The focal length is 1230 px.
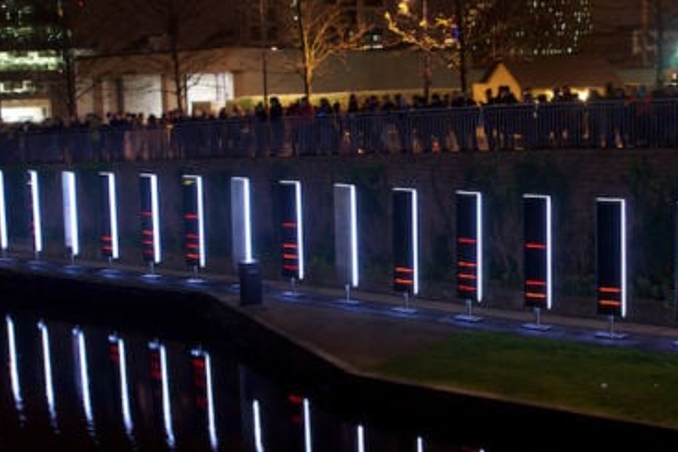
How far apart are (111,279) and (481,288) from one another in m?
15.0

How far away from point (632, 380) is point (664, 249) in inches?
248

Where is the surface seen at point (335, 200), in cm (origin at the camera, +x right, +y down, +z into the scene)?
(-10, -79, 3769)

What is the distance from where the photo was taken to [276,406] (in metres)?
27.9

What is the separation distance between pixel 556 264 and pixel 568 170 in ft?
7.93

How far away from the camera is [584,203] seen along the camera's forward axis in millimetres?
30747

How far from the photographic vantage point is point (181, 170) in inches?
1700

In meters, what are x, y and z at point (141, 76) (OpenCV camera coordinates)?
(-11.17, -8.47, 70.80)

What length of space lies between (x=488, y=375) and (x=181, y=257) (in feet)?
67.1

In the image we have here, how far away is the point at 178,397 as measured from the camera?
29721 mm

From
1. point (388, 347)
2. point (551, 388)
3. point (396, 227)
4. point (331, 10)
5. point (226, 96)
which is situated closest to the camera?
point (551, 388)

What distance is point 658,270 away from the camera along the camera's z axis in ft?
95.0

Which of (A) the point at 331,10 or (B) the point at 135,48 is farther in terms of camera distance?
(B) the point at 135,48

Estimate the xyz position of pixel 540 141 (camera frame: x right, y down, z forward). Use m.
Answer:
(5.26, -2.22, 31.88)

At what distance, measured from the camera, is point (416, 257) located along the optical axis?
1315 inches

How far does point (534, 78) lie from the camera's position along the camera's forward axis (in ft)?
169

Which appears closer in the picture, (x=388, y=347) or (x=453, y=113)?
(x=388, y=347)

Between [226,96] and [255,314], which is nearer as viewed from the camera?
[255,314]

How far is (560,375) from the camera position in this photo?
24244mm

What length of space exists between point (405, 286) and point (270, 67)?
3485 centimetres

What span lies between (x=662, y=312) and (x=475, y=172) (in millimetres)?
7251

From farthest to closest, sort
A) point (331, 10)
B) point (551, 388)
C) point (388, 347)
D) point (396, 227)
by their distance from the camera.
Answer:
point (331, 10) → point (396, 227) → point (388, 347) → point (551, 388)

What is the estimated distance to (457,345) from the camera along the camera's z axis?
1088 inches
